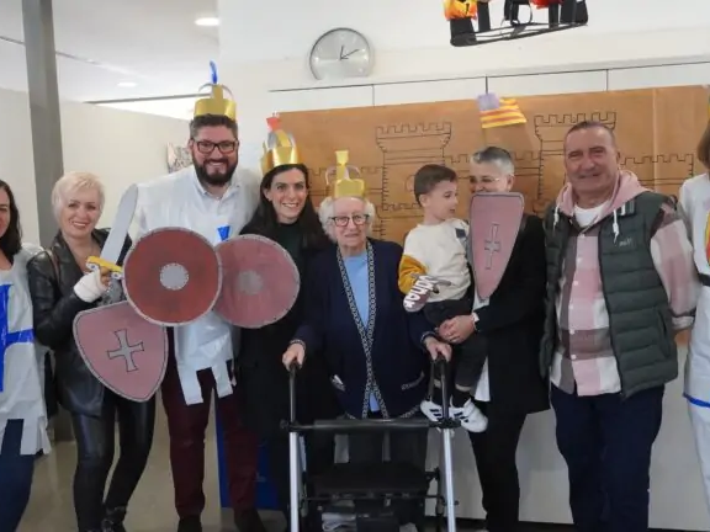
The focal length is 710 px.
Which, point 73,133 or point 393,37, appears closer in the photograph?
point 393,37

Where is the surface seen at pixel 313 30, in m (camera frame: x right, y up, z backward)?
(-0.22, 1.25, -3.78)

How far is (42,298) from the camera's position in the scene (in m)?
2.57

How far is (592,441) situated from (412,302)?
823 millimetres

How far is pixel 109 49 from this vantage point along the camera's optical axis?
22.4 ft

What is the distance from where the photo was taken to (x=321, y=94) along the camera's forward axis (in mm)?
3433

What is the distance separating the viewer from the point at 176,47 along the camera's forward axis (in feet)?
22.5

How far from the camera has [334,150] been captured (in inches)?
134

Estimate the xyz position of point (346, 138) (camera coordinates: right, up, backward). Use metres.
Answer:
(-0.04, 0.61, -3.40)

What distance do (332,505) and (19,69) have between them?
23.2 ft

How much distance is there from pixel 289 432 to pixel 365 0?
231cm

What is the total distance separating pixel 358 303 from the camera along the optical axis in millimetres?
2615

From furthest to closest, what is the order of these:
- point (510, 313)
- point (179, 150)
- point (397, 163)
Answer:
point (179, 150) > point (397, 163) > point (510, 313)

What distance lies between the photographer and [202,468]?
3039 mm

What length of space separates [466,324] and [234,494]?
1.34 metres

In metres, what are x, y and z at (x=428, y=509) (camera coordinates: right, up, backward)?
(0.34, -1.14, -3.33)

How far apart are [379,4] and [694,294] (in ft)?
7.39

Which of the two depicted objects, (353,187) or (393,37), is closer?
(353,187)

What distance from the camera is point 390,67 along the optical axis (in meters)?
3.75

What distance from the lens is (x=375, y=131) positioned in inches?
132

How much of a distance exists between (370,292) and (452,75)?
4.17ft

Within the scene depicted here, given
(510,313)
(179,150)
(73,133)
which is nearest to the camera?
(510,313)

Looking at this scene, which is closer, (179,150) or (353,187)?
(353,187)
